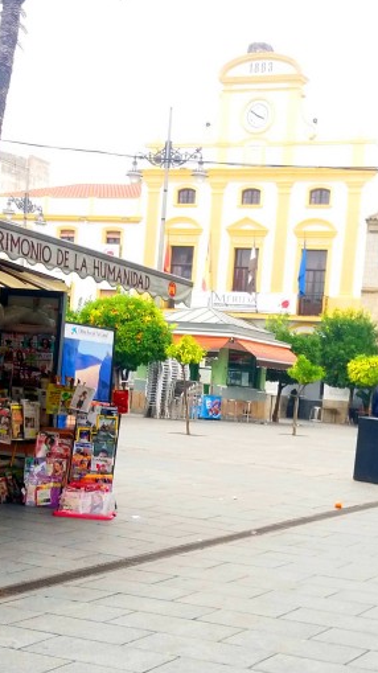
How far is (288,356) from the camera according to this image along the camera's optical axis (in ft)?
141

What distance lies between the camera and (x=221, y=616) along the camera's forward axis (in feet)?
22.3

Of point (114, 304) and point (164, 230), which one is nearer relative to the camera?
point (114, 304)

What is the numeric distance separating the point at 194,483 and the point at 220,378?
26.7 m

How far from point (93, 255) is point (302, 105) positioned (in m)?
46.5

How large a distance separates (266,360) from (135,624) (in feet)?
112

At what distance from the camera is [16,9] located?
2235cm

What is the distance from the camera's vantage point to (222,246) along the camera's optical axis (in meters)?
56.8

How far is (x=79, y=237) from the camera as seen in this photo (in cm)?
6018

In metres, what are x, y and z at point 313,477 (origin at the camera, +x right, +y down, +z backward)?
(1.89, 2.14, -16.91)

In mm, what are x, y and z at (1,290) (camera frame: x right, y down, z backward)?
(-1826, -447, -11246)

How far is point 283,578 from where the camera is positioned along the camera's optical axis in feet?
27.1

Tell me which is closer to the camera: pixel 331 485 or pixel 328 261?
pixel 331 485

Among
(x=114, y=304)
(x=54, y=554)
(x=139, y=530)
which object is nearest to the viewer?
(x=54, y=554)

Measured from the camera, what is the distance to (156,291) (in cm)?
1112

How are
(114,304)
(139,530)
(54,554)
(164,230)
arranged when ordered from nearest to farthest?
1. (54,554)
2. (139,530)
3. (114,304)
4. (164,230)

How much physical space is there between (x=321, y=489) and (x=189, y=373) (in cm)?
2162

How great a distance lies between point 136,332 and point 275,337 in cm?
1630

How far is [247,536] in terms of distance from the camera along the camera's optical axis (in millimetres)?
10417

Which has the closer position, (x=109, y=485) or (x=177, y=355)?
(x=109, y=485)

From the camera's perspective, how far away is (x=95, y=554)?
28.1 feet

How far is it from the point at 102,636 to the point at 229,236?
50985 millimetres

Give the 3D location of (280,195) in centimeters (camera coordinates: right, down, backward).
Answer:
(449, -688, -5525)
